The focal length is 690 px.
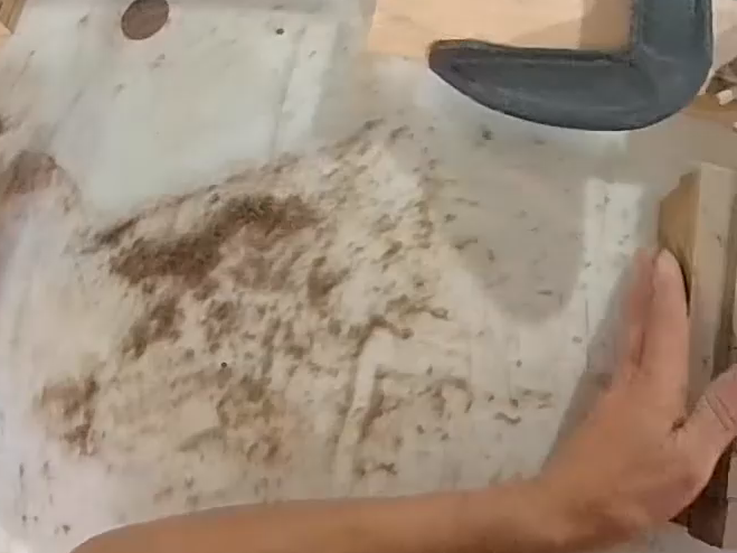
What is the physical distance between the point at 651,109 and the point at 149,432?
33.9cm

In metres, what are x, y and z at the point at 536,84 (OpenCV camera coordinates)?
(0.089, -0.108, 0.366)

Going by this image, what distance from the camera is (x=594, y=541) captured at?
28.3 centimetres

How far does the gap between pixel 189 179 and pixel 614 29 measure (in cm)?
27.2

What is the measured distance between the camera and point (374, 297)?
1.301 ft

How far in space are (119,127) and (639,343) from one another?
0.342 metres

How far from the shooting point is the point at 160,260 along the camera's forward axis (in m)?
0.408

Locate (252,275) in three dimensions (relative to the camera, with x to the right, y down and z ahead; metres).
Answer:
(-0.069, -0.002, 0.407)

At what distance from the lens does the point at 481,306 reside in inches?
15.55

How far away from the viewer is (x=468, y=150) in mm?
409

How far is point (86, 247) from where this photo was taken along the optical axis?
0.411m

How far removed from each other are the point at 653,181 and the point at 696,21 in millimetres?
107

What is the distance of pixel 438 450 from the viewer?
15.06 inches

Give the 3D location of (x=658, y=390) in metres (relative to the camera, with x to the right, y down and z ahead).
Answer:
(0.135, 0.053, 0.299)

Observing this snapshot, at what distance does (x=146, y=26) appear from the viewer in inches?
17.12

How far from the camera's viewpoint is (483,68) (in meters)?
0.380
